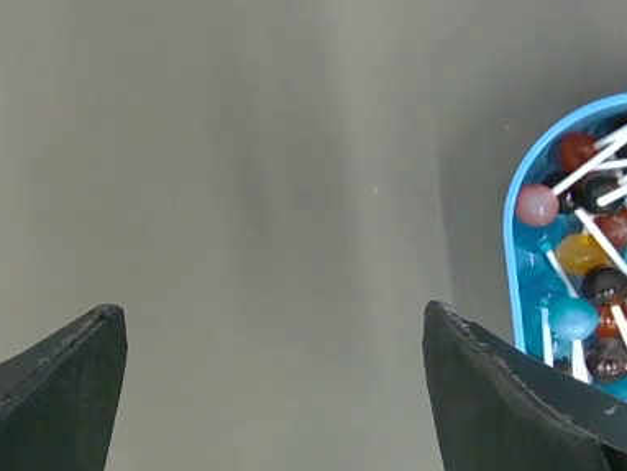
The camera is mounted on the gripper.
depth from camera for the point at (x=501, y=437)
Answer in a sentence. The distance from the camera to the point at (x=501, y=437) comes out to 100 millimeters.
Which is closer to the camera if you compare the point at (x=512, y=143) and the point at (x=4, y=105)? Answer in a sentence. Of the point at (x=512, y=143) and the point at (x=4, y=105), the one in front from the camera's view is the point at (x=512, y=143).
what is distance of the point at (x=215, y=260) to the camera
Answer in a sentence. The point at (x=215, y=260) is at a depth of 269 millimeters.
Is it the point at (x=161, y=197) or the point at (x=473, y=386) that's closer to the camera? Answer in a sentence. In this photo, of the point at (x=161, y=197) and the point at (x=473, y=386), the one closer to the camera is the point at (x=473, y=386).
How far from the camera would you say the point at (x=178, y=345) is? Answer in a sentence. Measured from the camera, the point at (x=178, y=345) is 276 millimeters away.
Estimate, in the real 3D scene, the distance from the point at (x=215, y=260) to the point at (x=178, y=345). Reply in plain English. Straight-line distance, the point at (x=215, y=260) to the point at (x=178, y=345): 42 millimeters.
